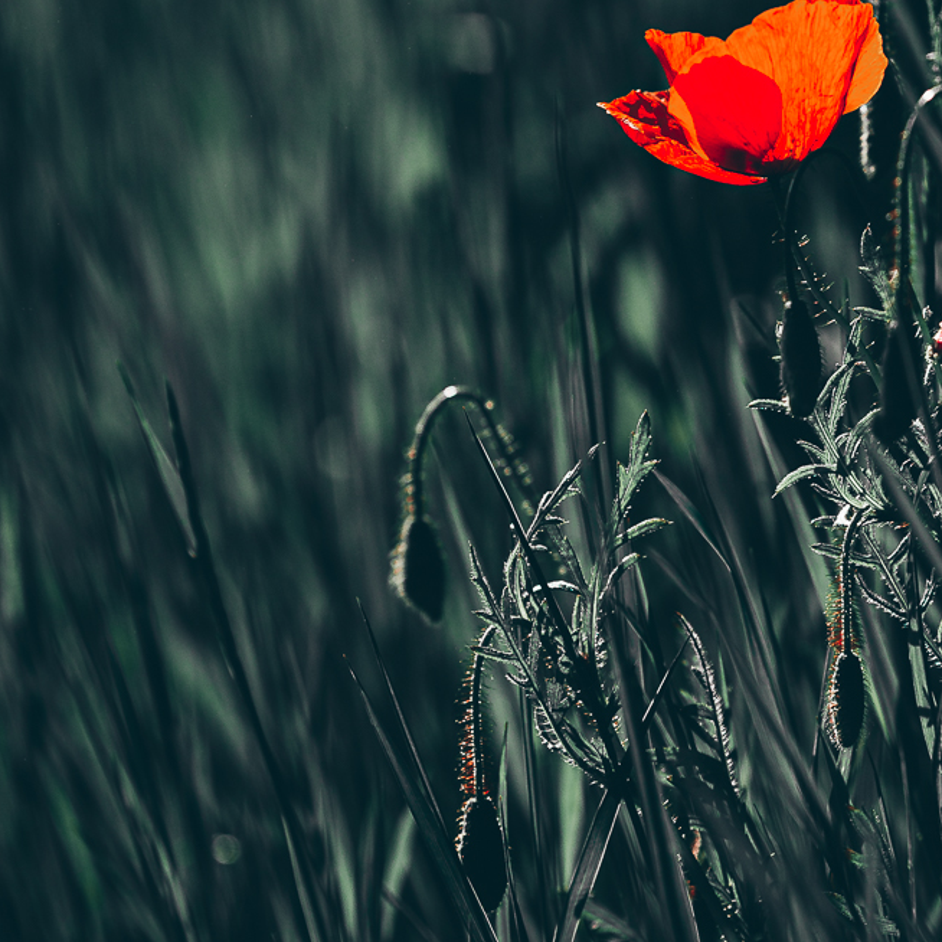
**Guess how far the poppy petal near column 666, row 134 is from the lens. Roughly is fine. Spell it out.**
thirty-three centimetres

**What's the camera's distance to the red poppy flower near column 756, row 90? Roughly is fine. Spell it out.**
thirty centimetres

